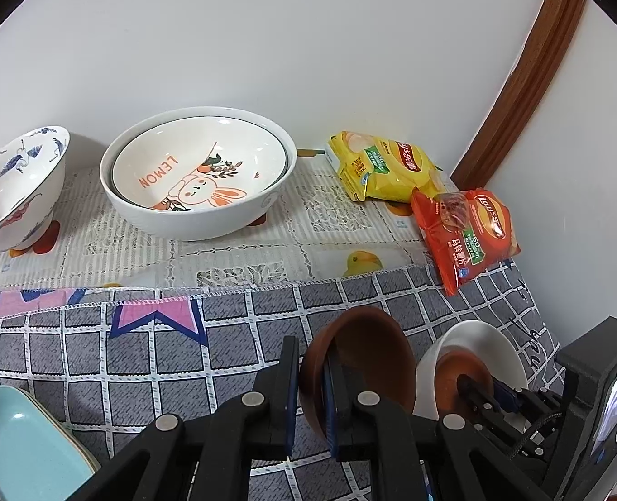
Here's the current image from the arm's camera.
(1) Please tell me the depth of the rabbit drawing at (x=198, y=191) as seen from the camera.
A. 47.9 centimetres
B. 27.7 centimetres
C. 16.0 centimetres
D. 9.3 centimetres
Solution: B. 27.7 centimetres
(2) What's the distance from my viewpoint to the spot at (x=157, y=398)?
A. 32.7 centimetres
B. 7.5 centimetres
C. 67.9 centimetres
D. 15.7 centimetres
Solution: D. 15.7 centimetres
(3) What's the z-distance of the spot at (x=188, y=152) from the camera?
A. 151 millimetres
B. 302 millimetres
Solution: B. 302 millimetres
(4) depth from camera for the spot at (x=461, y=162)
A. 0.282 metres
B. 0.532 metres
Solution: B. 0.532 metres
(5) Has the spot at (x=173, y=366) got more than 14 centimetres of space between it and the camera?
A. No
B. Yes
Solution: B. Yes
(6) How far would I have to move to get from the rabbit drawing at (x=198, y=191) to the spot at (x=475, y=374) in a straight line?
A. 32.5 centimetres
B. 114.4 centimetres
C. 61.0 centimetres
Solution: A. 32.5 centimetres
